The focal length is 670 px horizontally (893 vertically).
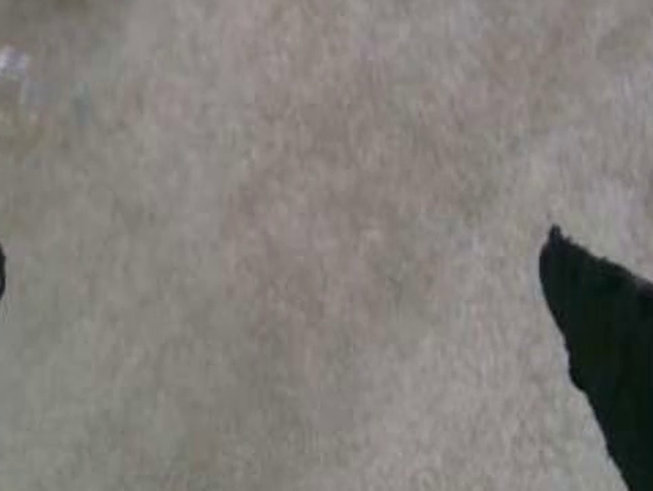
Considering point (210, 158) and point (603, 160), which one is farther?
point (603, 160)

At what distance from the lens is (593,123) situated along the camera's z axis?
2.141ft

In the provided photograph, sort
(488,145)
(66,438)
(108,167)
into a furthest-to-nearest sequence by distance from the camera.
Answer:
(488,145) → (108,167) → (66,438)

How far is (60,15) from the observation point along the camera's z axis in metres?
0.55

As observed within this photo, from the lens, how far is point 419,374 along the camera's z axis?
0.52m

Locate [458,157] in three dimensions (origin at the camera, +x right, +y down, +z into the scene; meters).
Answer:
(0.110, -0.056, 0.600)

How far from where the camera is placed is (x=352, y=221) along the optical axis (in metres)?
0.55

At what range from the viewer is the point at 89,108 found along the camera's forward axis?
0.53m

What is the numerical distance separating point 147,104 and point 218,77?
65mm

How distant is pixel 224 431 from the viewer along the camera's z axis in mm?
461

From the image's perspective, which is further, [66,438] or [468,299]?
[468,299]

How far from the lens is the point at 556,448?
1.722ft

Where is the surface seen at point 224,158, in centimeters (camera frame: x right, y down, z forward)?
(-8.5, -5.3, 54.1)

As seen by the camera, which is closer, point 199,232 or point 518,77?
point 199,232

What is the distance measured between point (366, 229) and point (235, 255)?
10.9 centimetres

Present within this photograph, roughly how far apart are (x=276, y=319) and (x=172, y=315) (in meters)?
0.08

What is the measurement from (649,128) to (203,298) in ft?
1.44

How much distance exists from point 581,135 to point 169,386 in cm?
41.1

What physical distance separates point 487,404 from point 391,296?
92 mm

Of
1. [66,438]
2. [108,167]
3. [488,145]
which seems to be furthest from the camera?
[488,145]

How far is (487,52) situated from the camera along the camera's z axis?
654 mm

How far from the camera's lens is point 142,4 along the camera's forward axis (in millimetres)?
577

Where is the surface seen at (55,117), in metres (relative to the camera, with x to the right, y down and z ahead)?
(-0.219, -0.078, 0.514)
